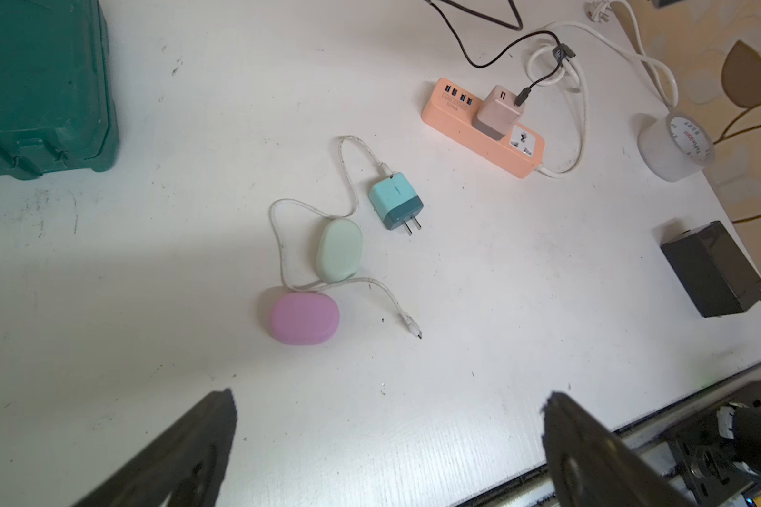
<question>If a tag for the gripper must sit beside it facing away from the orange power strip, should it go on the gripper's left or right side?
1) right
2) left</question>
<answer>2</answer>
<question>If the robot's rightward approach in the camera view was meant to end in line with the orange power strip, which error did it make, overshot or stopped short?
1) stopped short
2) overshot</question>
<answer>1</answer>
